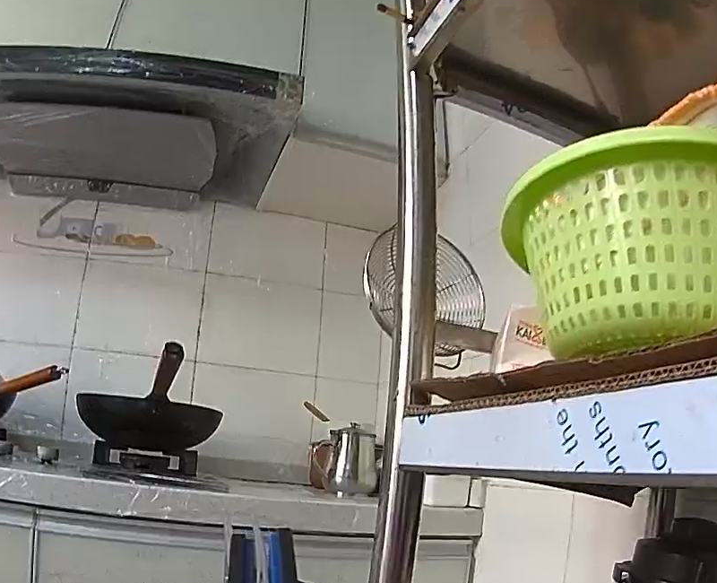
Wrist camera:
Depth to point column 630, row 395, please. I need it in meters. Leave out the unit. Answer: 0.225
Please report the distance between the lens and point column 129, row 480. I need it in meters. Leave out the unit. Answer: 0.765
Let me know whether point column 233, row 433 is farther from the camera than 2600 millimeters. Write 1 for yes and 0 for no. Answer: 0
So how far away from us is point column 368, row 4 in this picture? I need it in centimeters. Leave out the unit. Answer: 142.8
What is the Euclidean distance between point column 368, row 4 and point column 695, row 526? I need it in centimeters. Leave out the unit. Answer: 145.5
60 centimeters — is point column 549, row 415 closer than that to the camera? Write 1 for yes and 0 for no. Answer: 1
